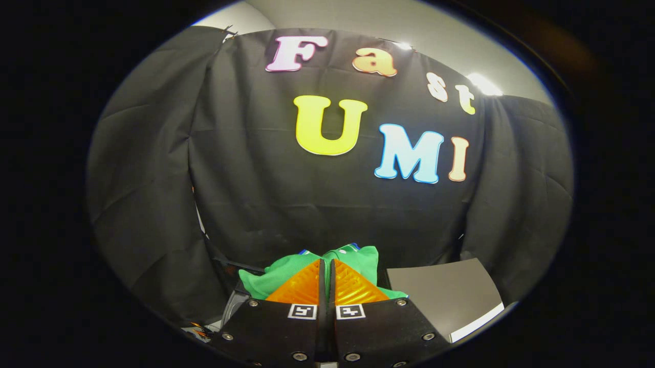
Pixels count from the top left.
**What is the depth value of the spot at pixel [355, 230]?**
approximately 0.87 m

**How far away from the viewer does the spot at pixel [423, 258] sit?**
approximately 1.00 m

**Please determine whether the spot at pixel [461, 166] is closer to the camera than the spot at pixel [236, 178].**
no

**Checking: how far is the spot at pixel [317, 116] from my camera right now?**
approximately 0.66 m

